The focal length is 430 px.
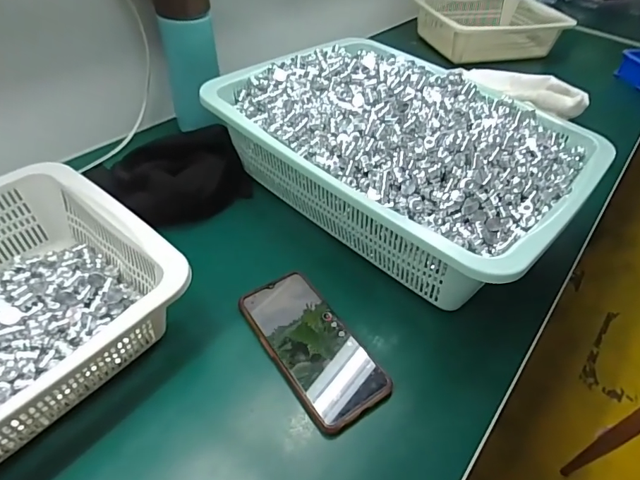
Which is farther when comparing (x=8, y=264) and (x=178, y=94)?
(x=178, y=94)

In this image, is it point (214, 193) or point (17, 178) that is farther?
point (214, 193)

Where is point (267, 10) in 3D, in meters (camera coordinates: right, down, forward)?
(-0.121, -0.543, 1.019)

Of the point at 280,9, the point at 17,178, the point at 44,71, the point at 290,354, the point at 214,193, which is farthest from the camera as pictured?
the point at 280,9

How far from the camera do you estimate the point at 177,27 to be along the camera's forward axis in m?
0.570

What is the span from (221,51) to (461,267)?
0.690 m

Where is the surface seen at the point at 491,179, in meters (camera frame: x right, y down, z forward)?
(0.173, -0.061, 0.417)

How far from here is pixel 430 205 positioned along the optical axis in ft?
1.360

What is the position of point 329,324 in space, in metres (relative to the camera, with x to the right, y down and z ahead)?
(0.010, 0.084, 0.427)

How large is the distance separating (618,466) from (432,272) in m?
1.072

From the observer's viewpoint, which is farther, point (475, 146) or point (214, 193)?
point (214, 193)

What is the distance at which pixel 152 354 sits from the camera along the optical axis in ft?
1.366

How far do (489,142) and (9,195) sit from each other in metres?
0.493

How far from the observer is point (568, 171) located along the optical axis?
0.469 meters

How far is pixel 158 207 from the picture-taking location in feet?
1.692

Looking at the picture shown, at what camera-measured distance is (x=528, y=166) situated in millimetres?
446

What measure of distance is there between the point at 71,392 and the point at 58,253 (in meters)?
0.181

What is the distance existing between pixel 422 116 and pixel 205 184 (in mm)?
263

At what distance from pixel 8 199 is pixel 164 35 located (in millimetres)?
284

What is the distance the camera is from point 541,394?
53.12 inches

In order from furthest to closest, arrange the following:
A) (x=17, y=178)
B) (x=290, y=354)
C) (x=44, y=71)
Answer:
(x=44, y=71) > (x=17, y=178) > (x=290, y=354)

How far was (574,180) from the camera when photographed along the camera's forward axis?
45.8 cm

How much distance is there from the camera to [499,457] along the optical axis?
1.228m
